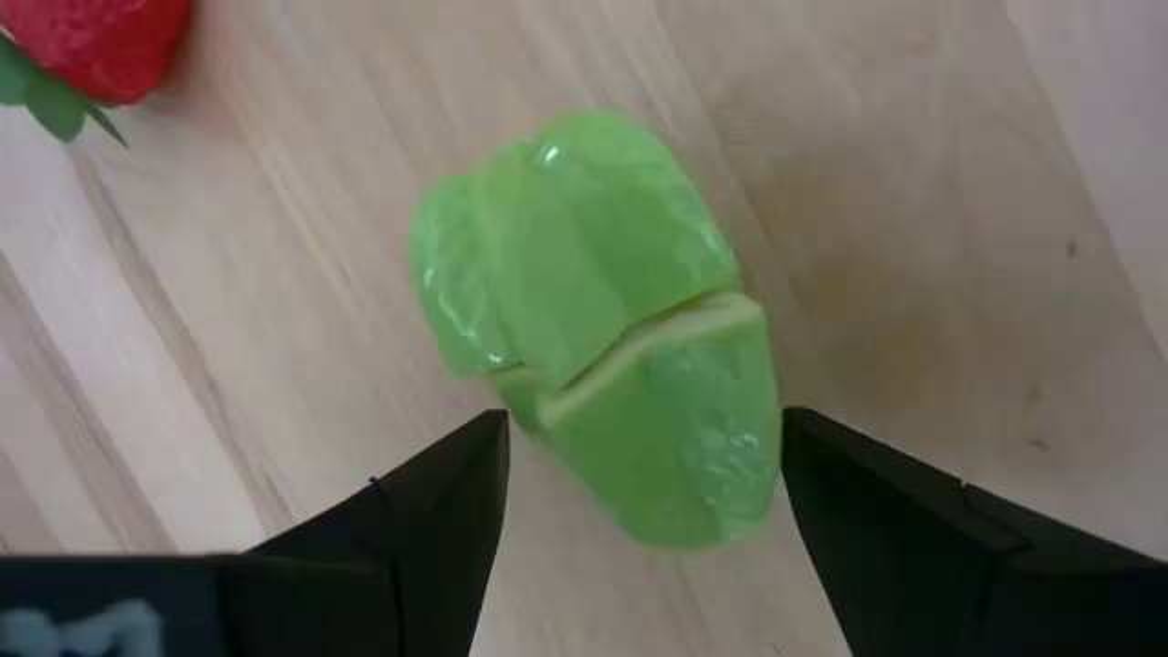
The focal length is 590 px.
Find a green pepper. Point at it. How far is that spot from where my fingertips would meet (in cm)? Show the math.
Where the fingertips would meet: pixel (643, 432), depth ≈ 10.9 cm
Green pepper: pixel (594, 320), depth ≈ 8.4 cm
Forward = object depth - fingertip depth = 8.4 - 10.9 = -2.5 cm
Right of the fingertips ≈ -0.9 cm
Down from the fingertips ≈ -2.0 cm
Distance = √(forward² + right² + down²) = √((-2.5)² + (-0.9)² + (-2.0)²) = 3.3 cm
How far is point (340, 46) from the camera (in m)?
0.125
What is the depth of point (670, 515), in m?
0.092
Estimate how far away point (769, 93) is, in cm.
10.3
